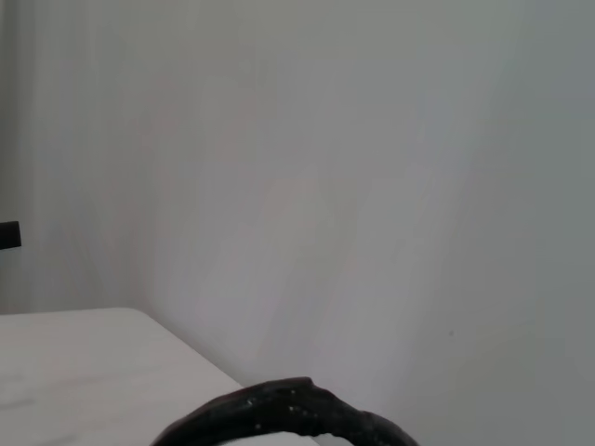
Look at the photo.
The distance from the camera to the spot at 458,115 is 43.3 cm.
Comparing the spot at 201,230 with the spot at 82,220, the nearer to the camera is the spot at 201,230.
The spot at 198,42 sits 67.8 cm from the camera.
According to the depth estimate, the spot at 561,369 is 38.1 cm from the camera.
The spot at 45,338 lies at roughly 64.0 cm from the camera.
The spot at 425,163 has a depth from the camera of 45.3 cm.
